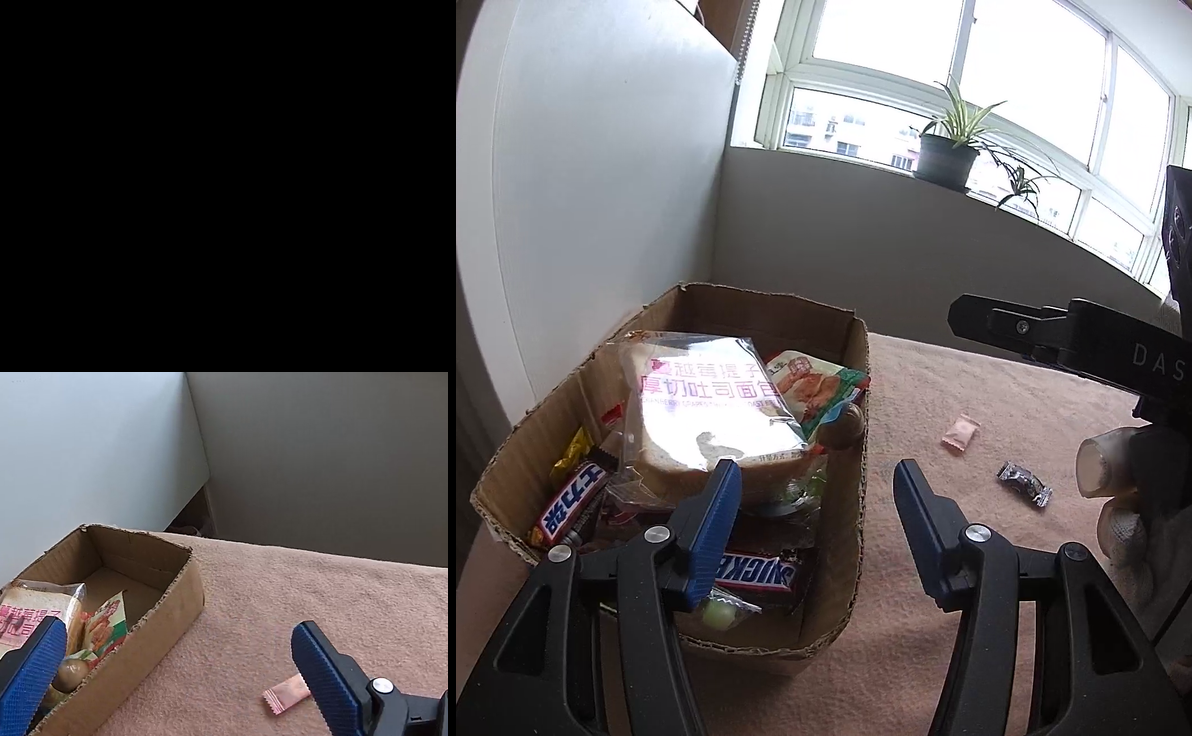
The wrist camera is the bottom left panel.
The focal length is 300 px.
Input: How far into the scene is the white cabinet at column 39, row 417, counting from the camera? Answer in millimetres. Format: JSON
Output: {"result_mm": 321}
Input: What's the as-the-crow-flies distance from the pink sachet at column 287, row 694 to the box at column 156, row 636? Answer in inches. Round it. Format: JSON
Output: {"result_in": 4}
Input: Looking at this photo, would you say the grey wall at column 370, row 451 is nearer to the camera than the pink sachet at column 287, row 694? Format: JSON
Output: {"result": false}
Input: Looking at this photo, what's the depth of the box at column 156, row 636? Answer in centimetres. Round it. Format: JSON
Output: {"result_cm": 21}
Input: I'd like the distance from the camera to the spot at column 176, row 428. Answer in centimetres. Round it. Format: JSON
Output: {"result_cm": 63}
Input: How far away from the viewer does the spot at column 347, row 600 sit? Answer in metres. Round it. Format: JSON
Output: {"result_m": 0.26}
